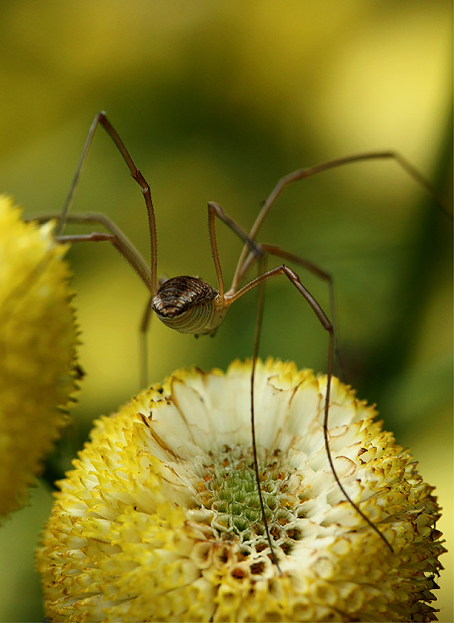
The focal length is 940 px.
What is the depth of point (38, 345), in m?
0.04
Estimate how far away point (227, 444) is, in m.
0.05
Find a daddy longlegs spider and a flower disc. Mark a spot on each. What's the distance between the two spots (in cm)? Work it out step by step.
Daddy longlegs spider: at (208, 301), depth ≈ 6.1 cm
Flower disc: at (210, 515), depth ≈ 4.8 cm
Difference across the image ≈ 1.1 cm
Depth difference = 6.1 - 4.8 = 1.3 cm
Total distance = √(difference across the image² + depth difference²) = √(1.1² + 1.3²) = 1.7 cm
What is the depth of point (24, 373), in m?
0.04
